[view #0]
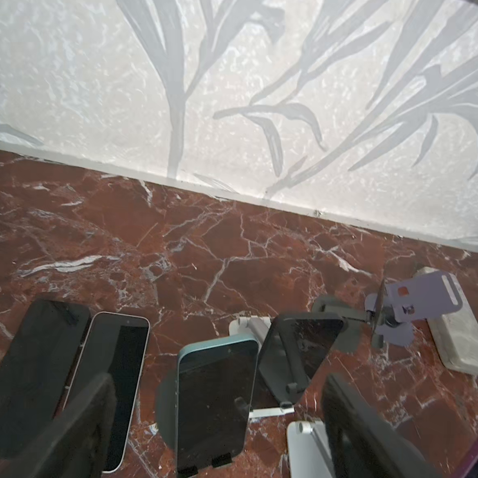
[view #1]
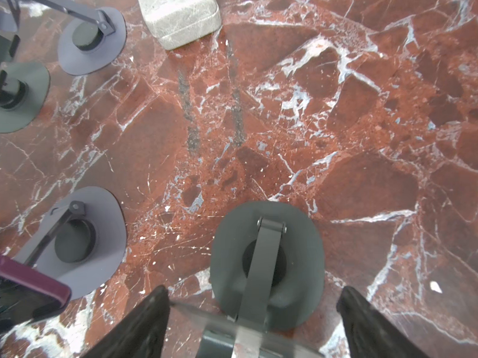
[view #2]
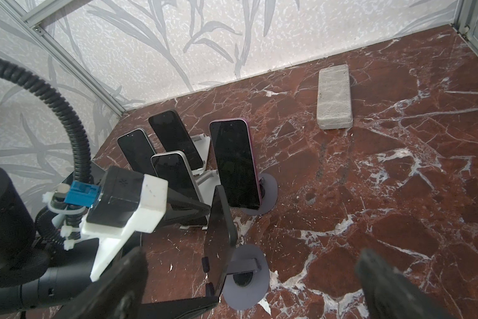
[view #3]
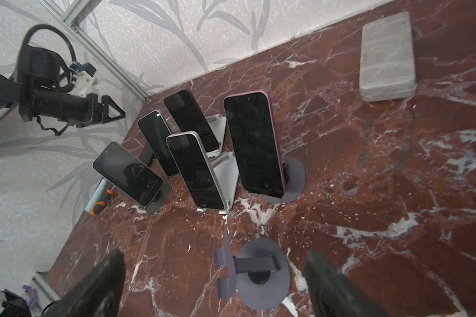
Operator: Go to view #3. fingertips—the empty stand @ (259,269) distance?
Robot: 8.7in
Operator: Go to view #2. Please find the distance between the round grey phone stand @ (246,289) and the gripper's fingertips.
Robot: 11.2in
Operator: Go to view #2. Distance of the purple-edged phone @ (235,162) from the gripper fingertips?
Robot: 9.8in
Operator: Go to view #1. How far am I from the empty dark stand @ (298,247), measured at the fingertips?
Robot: 2.4in
